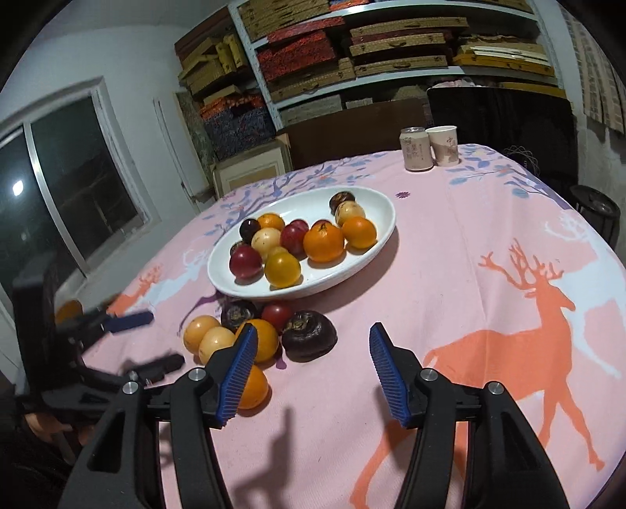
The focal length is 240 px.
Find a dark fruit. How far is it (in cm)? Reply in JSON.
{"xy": [309, 334], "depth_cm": 18.3}
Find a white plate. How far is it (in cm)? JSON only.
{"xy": [309, 205], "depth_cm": 40.4}
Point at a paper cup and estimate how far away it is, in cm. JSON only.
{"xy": [444, 142], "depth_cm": 39.7}
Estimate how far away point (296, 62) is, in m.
0.956
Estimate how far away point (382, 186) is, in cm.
43.4
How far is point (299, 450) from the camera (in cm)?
12.5
